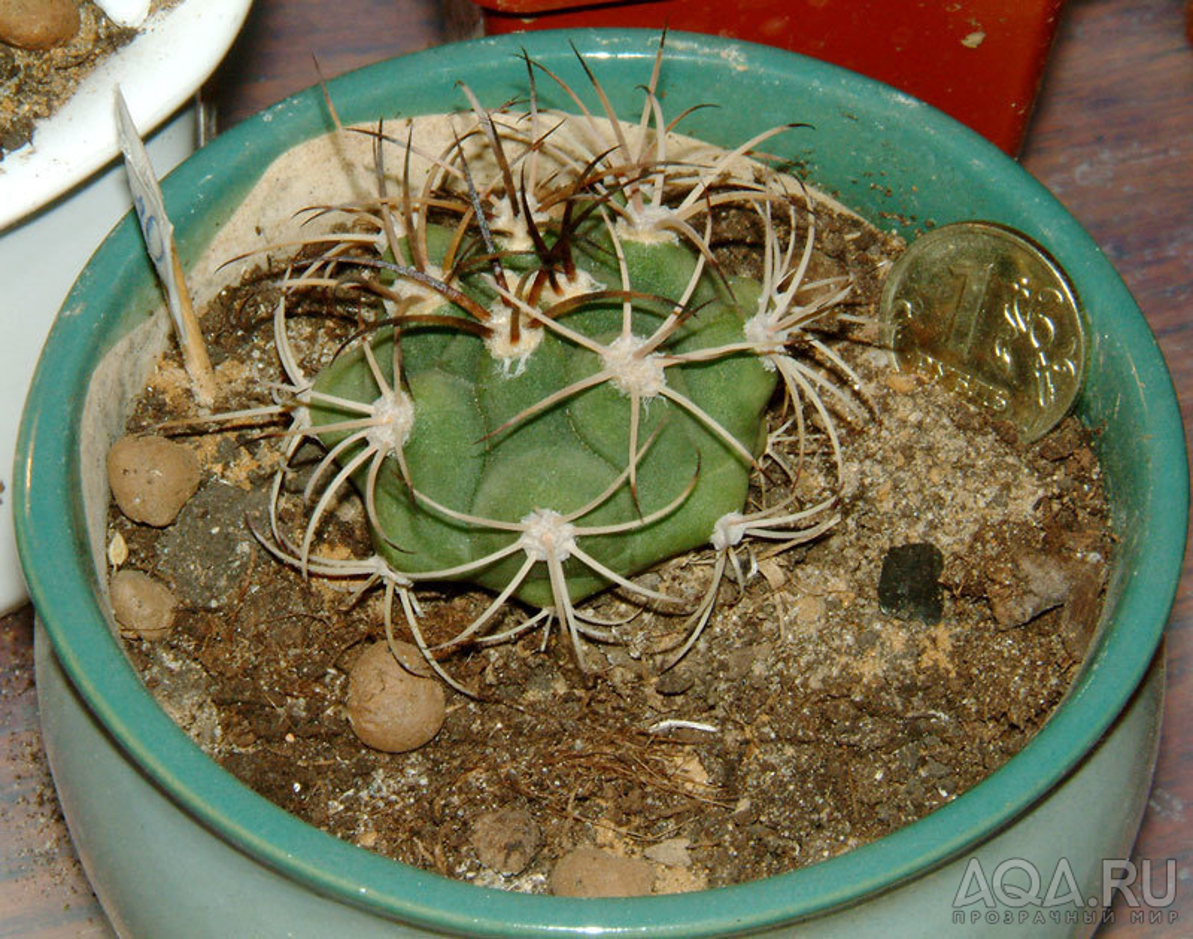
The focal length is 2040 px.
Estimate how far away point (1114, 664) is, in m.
0.193
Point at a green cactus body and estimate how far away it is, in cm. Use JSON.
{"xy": [562, 428], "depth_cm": 19.7}
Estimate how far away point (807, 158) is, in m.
0.236
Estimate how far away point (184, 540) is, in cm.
22.0
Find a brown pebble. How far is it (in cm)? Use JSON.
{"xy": [392, 699], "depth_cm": 20.5}
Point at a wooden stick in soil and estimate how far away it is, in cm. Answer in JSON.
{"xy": [164, 255], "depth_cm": 20.3}
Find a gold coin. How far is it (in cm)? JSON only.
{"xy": [989, 322], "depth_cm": 22.1}
